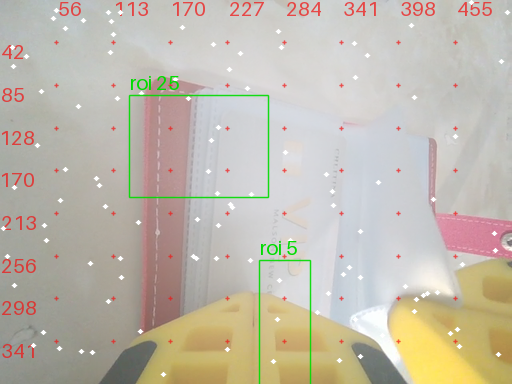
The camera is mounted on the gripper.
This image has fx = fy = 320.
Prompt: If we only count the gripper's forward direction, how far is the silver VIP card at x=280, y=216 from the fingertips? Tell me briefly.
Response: About 1.6 cm.

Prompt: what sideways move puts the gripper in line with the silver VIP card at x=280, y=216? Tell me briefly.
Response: Close to 0.8 cm to the right.

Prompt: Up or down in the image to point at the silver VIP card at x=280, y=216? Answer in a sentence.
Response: Go up.

